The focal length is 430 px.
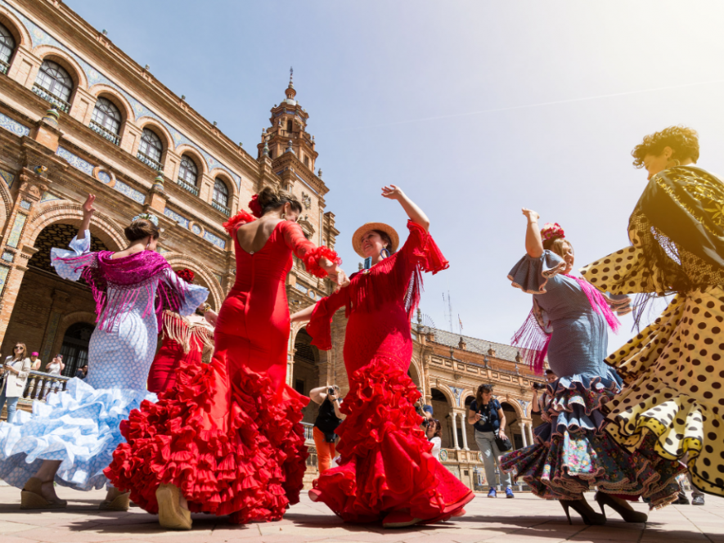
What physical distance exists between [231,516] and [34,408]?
4.54 ft

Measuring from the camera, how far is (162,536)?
1564 mm

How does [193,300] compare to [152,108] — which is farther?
[152,108]

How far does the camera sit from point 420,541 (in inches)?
61.7

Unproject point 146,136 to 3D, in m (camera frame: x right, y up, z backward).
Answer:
(-7.38, 4.59, -14.59)

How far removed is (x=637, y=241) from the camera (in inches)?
96.3

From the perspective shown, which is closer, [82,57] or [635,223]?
[635,223]

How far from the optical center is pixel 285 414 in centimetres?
227

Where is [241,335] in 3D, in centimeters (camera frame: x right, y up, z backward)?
(-65, -35, -232)

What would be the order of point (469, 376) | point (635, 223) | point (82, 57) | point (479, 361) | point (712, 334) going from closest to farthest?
point (712, 334)
point (635, 223)
point (82, 57)
point (469, 376)
point (479, 361)

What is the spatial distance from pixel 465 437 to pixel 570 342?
2407 cm

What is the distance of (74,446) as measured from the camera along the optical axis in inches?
90.9

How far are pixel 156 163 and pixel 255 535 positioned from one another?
48.5ft

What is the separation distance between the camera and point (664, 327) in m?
2.17

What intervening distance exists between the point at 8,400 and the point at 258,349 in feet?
22.6

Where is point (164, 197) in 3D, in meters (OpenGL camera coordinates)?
(-5.89, 2.21, -12.76)

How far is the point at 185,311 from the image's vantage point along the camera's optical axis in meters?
3.43

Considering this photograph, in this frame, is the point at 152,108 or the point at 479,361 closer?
the point at 152,108

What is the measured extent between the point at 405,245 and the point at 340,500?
1452 mm

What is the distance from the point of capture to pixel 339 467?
7.39 ft

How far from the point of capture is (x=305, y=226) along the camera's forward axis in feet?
63.0

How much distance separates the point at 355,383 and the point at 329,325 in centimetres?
66

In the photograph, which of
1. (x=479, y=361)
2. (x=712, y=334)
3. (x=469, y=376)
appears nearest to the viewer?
(x=712, y=334)
